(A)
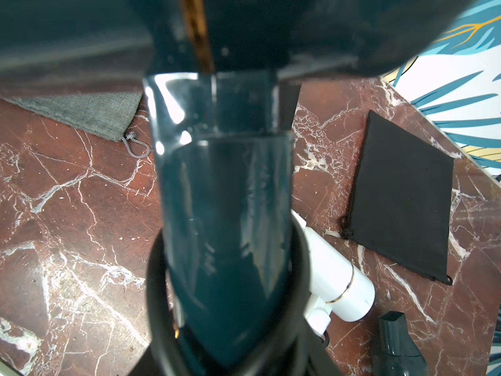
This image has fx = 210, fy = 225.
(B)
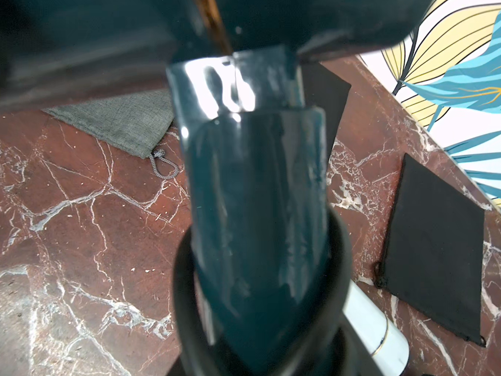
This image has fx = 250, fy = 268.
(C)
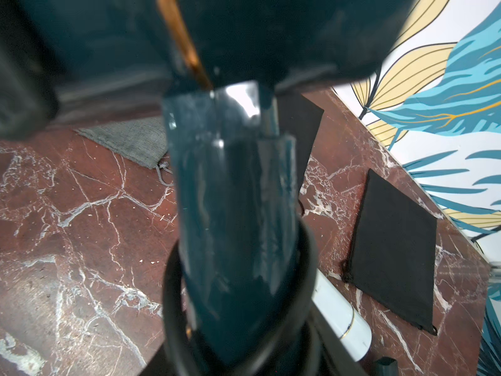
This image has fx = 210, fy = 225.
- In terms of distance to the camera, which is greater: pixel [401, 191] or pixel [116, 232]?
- Pixel [401, 191].
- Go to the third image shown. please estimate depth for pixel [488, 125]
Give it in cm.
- Roughly 42.1 cm.
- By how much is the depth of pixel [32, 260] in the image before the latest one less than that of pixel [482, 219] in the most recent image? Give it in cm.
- 24.4 cm.
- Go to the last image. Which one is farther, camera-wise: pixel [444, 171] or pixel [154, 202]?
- Pixel [444, 171].
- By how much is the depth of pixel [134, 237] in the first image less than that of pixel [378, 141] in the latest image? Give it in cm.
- 26.5 cm.
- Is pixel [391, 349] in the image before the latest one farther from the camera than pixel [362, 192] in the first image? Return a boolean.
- False
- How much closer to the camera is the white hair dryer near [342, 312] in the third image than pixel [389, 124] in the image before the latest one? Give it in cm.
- 17.5 cm.
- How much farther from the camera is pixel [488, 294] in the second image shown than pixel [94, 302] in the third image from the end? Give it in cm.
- 18.7 cm.
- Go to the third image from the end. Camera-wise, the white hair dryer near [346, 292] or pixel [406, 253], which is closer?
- The white hair dryer near [346, 292].
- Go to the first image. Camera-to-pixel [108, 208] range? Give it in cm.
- Roughly 27.2 cm.
